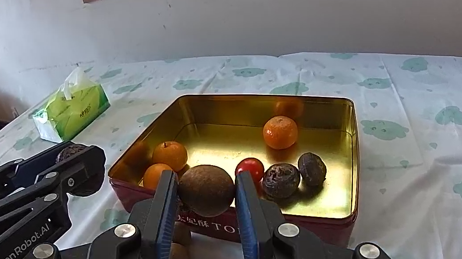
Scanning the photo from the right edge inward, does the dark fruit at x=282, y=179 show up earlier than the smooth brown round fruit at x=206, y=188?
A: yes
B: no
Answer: A
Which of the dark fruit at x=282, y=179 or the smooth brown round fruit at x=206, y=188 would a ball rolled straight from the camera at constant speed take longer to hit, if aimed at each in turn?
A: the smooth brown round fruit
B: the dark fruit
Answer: B
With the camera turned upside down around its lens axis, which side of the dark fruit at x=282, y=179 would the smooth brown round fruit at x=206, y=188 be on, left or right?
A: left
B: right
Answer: B
